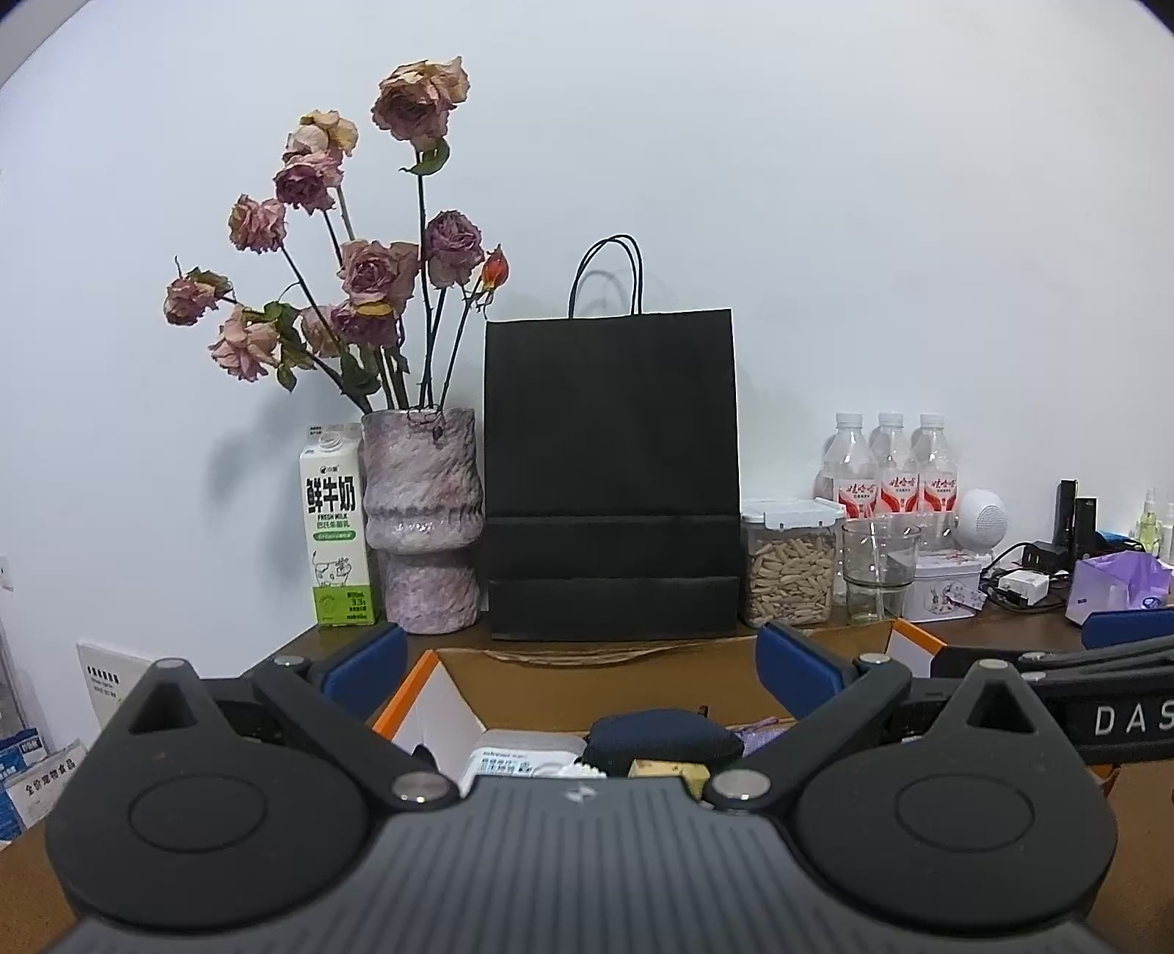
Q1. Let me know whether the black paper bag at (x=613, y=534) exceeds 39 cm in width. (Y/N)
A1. N

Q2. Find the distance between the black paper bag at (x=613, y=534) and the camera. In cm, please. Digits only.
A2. 55.0

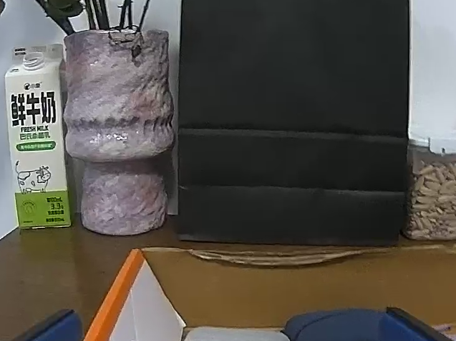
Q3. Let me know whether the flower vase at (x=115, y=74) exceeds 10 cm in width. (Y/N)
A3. Y

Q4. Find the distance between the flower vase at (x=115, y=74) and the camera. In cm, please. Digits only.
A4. 49.4

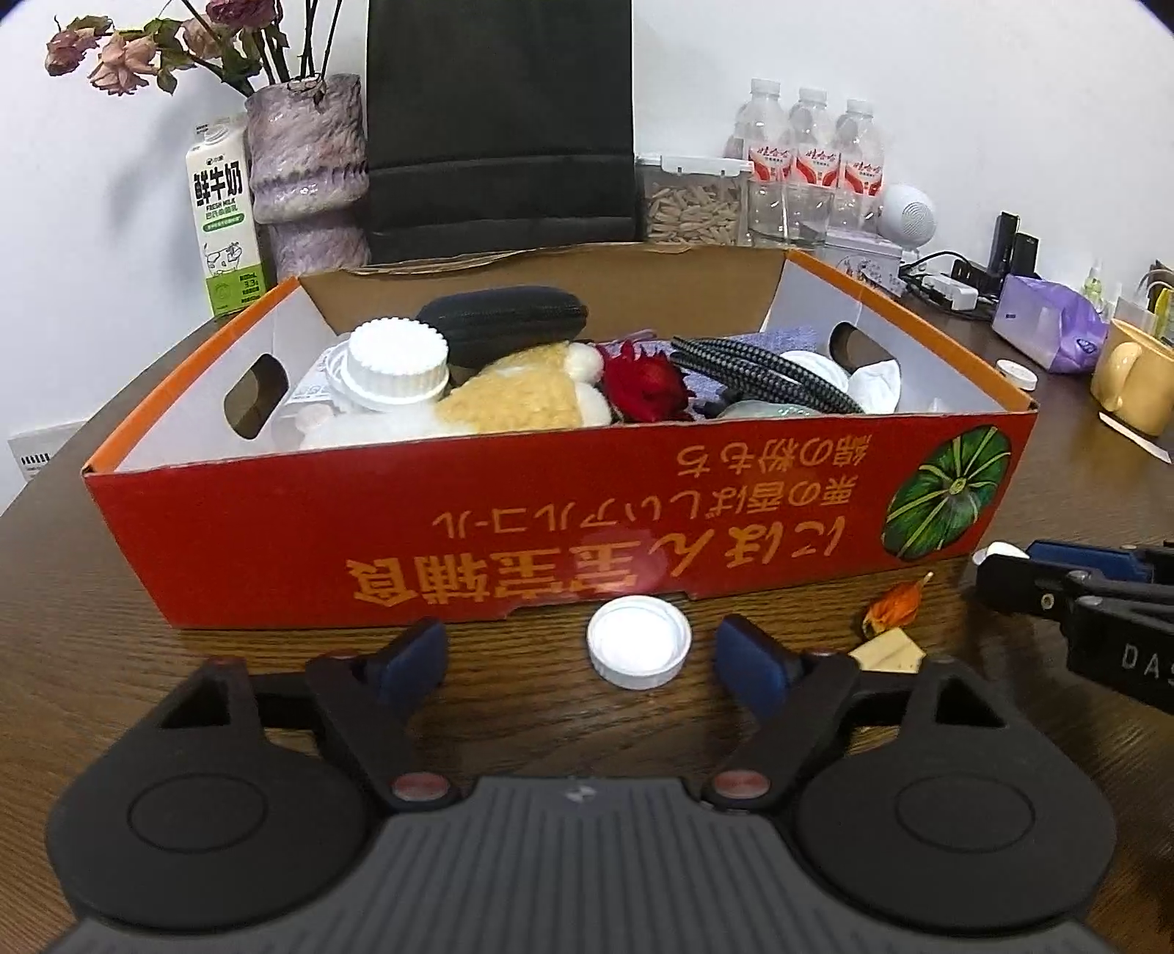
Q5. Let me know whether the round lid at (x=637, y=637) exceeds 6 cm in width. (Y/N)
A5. N

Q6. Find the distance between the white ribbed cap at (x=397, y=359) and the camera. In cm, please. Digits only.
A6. 18.4

